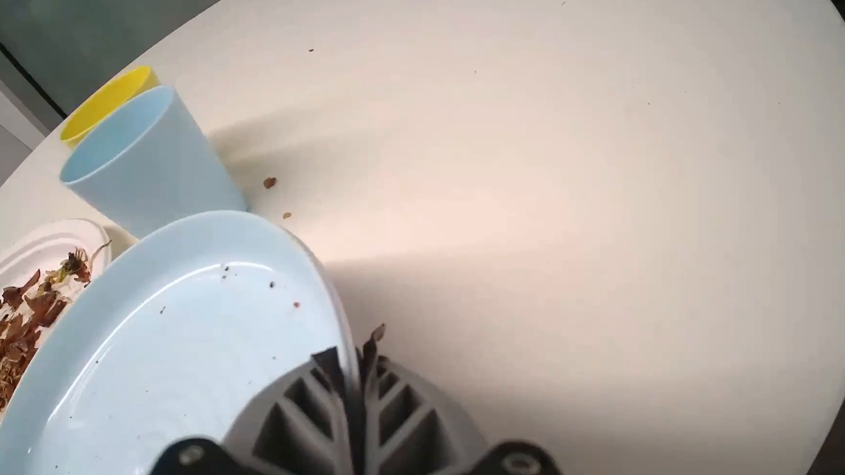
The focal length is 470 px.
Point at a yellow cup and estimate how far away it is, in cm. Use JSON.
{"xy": [100, 99], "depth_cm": 32.0}
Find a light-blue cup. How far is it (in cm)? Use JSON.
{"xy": [147, 165], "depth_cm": 21.7}
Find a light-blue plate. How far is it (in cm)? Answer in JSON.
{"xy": [164, 348], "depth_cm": 20.1}
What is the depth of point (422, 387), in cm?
10.1
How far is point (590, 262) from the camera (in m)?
0.17
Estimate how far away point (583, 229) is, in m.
0.18
